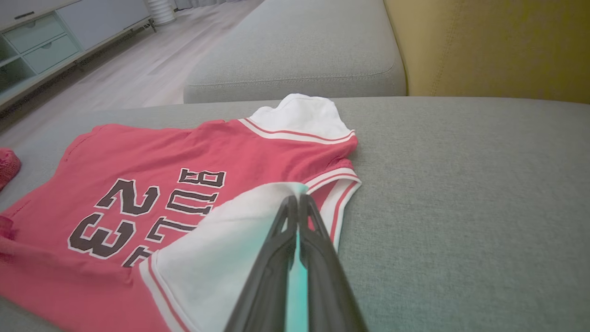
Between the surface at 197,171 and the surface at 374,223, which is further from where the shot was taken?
surface at 197,171
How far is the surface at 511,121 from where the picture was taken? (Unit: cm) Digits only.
26.5
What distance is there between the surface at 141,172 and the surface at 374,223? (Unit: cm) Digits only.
27.3
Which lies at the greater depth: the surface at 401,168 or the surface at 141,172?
surface at 141,172
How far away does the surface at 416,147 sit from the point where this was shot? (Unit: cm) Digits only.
24.5
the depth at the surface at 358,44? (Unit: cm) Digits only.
53.8
